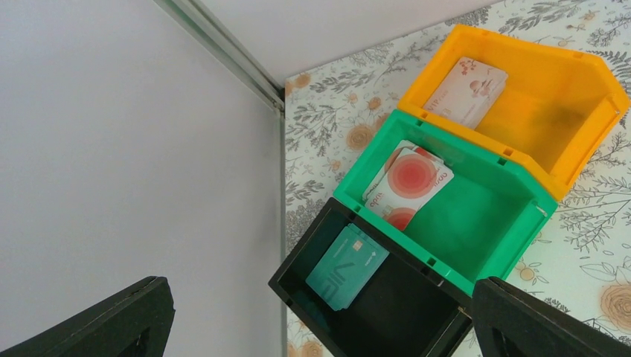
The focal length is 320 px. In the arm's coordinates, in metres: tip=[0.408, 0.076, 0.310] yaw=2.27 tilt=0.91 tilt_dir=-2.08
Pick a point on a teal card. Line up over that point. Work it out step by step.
Teal card: pixel (347, 265)
Where the gripper would land: (440, 306)
Gap right in the image ≈ -0.096 m
Gap up in the image ≈ 0.046 m
Image right, in the arm's axes = (cos(yaw), sin(yaw)) = (cos(2.27), sin(2.27)) = (-0.644, 0.765)
Image up, in the arm's axes = (-sin(yaw), cos(yaw)) = (-0.765, -0.644)
Move = gap right × image right + gap up × image up = -0.096 × (-0.644, 0.765) + 0.046 × (-0.765, -0.644) = (0.027, -0.103) m
New position = tip + move = (0.408, 0.076) + (0.027, -0.103) = (0.435, -0.027) m
Length of the move = √(0.027² + (-0.103)²) = 0.106 m
Lined up to begin with (within 0.02 m)? 0.106 ≥ 0.02, so no
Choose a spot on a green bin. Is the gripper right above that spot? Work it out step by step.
Green bin: pixel (476, 223)
Where the gripper would land: (440, 306)
Gap right in the image ≈ 0.049 m
Gap up in the image ≈ 0.085 m
Image right, in the arm's axes = (cos(yaw), sin(yaw)) = (cos(2.27), sin(2.27)) = (-0.644, 0.765)
Image up, in the arm's axes = (-sin(yaw), cos(yaw)) = (-0.765, -0.644)
Move = gap right × image right + gap up × image up = 0.049 × (-0.644, 0.765) + 0.085 × (-0.765, -0.644) = (-0.097, -0.017) m
New position = tip + move = (0.408, 0.076) + (-0.097, -0.017) = (0.311, 0.059) m
Length of the move = √((-0.097)² + (-0.017)²) = 0.098 m
Lined up (within 0.02 m)? 0.098 ≥ 0.02, so no
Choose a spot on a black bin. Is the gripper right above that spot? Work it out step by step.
Black bin: pixel (402, 312)
Where the gripper would land: (440, 306)
Gap right in the image ≈ -0.042 m
Gap up in the image ≈ -0.006 m
Image right, in the arm's axes = (cos(yaw), sin(yaw)) = (cos(2.27), sin(2.27)) = (-0.644, 0.765)
Image up, in the arm's axes = (-sin(yaw), cos(yaw)) = (-0.765, -0.644)
Move = gap right × image right + gap up × image up = -0.042 × (-0.644, 0.765) + (-0.006) × (-0.765, -0.644) = (0.032, -0.028) m
New position = tip + move = (0.408, 0.076) + (0.032, -0.028) = (0.440, 0.048) m
Length of the move = √(0.032² + (-0.028)²) = 0.043 m
Lined up (within 0.02 m)? 0.043 ≥ 0.02, so no
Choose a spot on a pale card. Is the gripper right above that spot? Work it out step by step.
Pale card: pixel (467, 91)
Where the gripper would land: (440, 306)
Gap right in the image ≈ 0.066 m
Gap up in the image ≈ 0.226 m
Image right, in the arm's axes = (cos(yaw), sin(yaw)) = (cos(2.27), sin(2.27)) = (-0.644, 0.765)
Image up, in the arm's axes = (-sin(yaw), cos(yaw)) = (-0.765, -0.644)
Move = gap right × image right + gap up × image up = 0.066 × (-0.644, 0.765) + 0.226 × (-0.765, -0.644) = (-0.215, -0.095) m
New position = tip + move = (0.408, 0.076) + (-0.215, -0.095) = (0.193, -0.019) m
Length of the move = √((-0.215)² + (-0.095)²) = 0.235 m
Lined up (within 0.02 m)? 0.235 ≥ 0.02, so no
